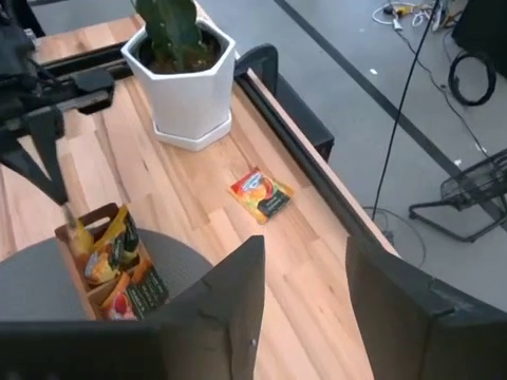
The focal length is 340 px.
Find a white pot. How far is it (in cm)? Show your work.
Position in the image: (189, 96)
Edge pixels: (148, 98), (234, 63)
Apparent size = √((234 - 148)² + (98 - 63)²) = 93 px
Real size ≈ 12.4 cm
Distance = focal length × real size / apparent size = 340 × 12.4 / 93 = 45.3 cm
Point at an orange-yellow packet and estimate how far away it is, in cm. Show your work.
Position in the image: (262, 194)
Edge pixels: (245, 175), (279, 209)
Apparent size = √((279 - 245)² + (209 - 175)²) = 48 px
Real size ≈ 7.0 cm
Distance = focal length × real size / apparent size = 340 × 7.0 / 48 = 49.6 cm
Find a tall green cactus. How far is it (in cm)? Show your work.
Position in the image: (168, 15)
Edge pixels: (150, 38), (197, 26)
Apparent size = √((197 - 150)² + (38 - 26)²) = 49 px
Real size ≈ 5.9 cm
Distance = focal length × real size / apparent size = 340 × 5.9 / 49 = 40.9 cm
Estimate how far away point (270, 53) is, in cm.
61.7
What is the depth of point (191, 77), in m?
0.416
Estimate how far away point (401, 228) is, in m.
1.419
